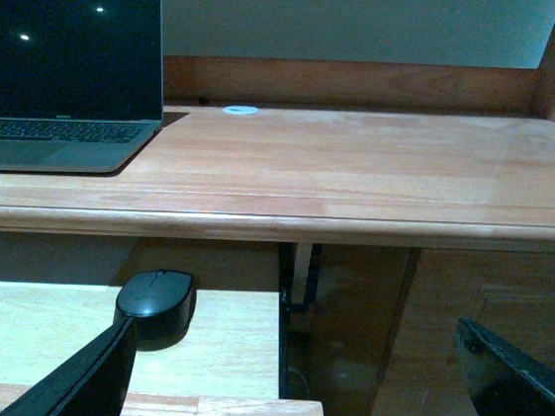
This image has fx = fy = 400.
Tell me the width of the mouse at (156, 297) in the real world. Report lengths in centimeters.
Answer: It's about 5.7 cm across.
Along the viewing direction, how far away is the mouse at (156, 297) in centimeters?
Answer: That's 28.7 cm.
